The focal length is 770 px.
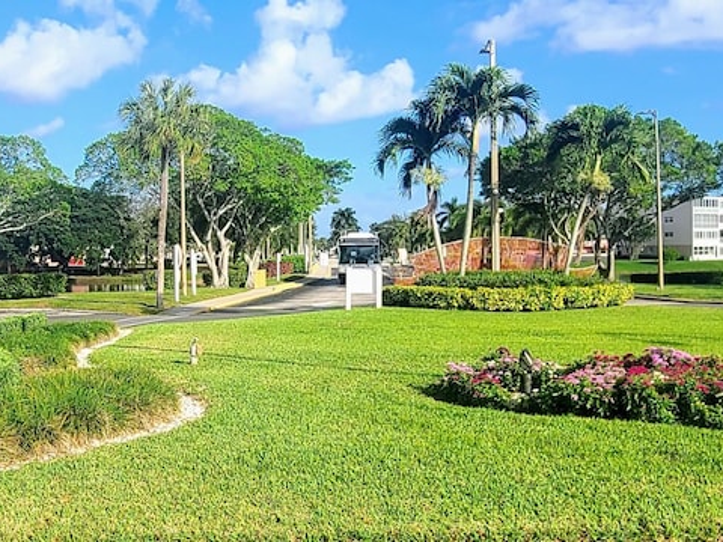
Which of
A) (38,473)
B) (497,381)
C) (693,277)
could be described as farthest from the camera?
(693,277)

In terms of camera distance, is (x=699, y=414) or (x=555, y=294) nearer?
(x=699, y=414)

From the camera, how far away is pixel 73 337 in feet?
45.9

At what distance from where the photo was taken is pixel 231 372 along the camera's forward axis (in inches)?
417

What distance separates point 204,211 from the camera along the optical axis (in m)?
42.2

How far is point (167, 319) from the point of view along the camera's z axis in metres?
22.7

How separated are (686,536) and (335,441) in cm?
294

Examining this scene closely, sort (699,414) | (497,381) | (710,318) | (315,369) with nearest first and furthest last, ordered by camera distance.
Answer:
(699,414) → (497,381) → (315,369) → (710,318)

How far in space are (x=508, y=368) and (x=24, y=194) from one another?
138 feet

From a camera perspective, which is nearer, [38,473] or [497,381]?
[38,473]

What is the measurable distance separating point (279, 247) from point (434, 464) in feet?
211

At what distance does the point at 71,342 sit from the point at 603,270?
46805 mm

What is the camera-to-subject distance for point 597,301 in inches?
894

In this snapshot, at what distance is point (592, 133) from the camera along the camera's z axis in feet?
98.5

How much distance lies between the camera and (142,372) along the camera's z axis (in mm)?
9243

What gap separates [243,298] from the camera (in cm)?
3305

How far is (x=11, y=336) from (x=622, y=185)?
126 ft

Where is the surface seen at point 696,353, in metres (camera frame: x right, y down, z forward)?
(5.17, 1.27, 12.24)

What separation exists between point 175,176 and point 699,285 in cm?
2885

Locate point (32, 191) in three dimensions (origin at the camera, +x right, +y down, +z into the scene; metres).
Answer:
(-19.76, -4.75, 45.42)

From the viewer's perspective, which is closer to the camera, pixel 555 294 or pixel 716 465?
pixel 716 465

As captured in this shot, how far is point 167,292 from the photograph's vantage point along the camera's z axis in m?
36.4

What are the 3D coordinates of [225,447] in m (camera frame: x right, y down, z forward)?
(-1.15, 1.49, 6.47)
